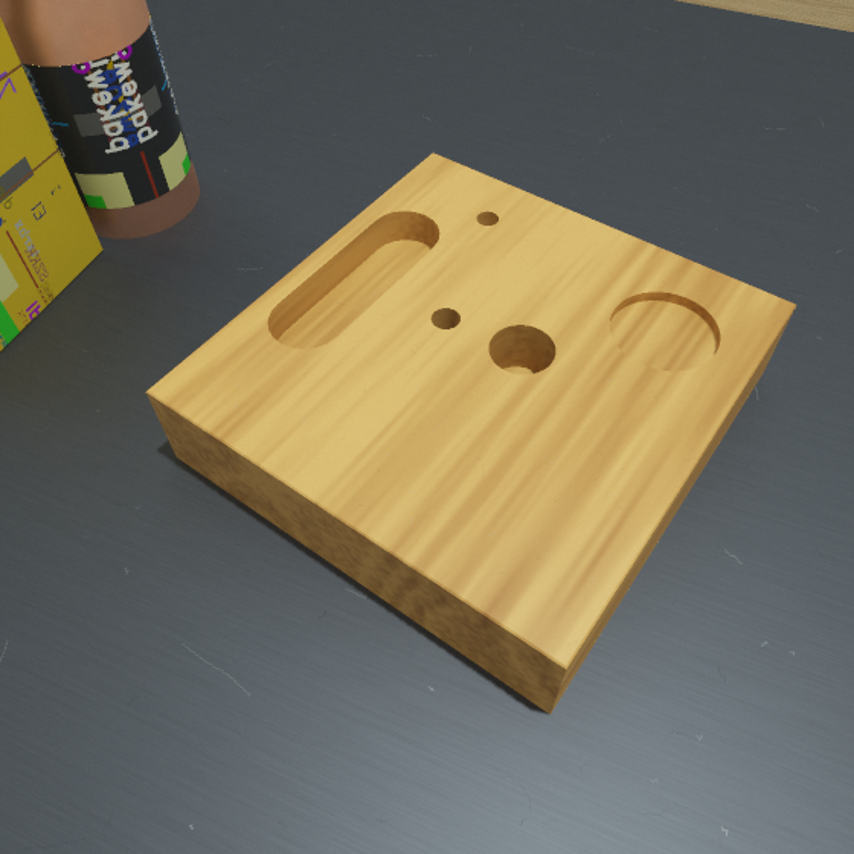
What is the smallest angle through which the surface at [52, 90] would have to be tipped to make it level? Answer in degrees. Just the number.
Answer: 90
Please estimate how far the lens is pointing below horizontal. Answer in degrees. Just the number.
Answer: 53
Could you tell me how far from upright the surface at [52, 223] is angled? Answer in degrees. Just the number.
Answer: 0
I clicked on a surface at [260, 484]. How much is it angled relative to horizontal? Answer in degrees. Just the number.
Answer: 90
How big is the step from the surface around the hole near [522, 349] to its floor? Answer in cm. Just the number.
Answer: 2
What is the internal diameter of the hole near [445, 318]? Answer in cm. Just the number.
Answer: 1
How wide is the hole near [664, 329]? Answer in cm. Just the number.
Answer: 3
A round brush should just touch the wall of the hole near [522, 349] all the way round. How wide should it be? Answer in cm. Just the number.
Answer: 2
